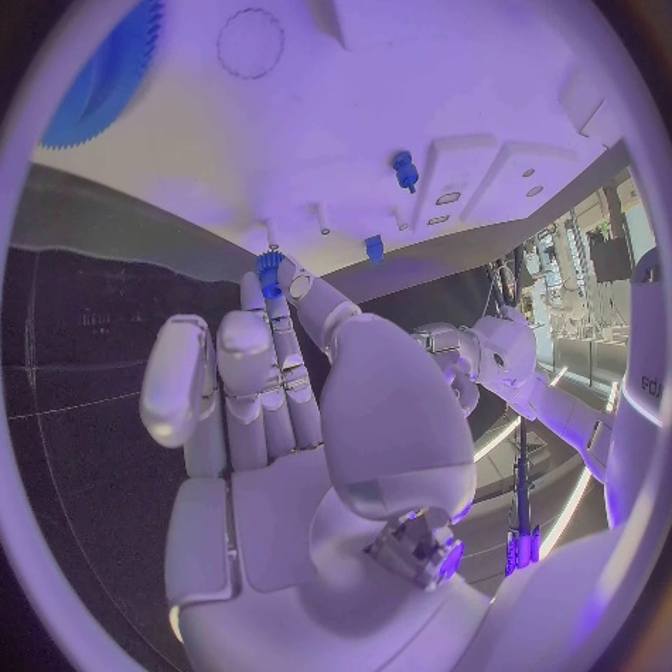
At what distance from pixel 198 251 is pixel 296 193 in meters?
0.100

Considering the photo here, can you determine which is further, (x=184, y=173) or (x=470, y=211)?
(x=470, y=211)

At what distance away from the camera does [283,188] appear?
0.110 meters

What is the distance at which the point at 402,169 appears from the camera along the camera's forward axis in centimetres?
10.4

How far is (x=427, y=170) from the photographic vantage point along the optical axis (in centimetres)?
11.3

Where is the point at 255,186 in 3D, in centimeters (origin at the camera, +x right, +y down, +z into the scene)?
(-5.1, -7.6, 10.0)

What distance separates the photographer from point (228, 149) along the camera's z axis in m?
0.069

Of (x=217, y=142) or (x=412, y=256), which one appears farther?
(x=412, y=256)

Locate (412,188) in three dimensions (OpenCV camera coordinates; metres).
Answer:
(0.052, -0.079, 0.108)

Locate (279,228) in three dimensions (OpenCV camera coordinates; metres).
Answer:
(-0.050, -0.076, 0.153)

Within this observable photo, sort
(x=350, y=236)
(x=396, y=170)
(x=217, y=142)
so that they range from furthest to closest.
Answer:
(x=350, y=236)
(x=396, y=170)
(x=217, y=142)

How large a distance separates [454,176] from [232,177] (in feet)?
0.520

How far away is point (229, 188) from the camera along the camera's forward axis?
0.093 meters

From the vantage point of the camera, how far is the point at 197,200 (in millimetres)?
89

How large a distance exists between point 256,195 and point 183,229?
0.062 m

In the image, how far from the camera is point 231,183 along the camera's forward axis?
0.294 feet

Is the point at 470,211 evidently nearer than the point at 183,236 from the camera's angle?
No

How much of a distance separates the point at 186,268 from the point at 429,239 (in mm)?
317

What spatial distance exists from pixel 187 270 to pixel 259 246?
8.4 cm

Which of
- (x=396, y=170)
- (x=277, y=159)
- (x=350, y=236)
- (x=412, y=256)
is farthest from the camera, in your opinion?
(x=412, y=256)

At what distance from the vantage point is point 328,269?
291 millimetres

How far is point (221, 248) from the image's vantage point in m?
0.149

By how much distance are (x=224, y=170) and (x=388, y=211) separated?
0.481ft
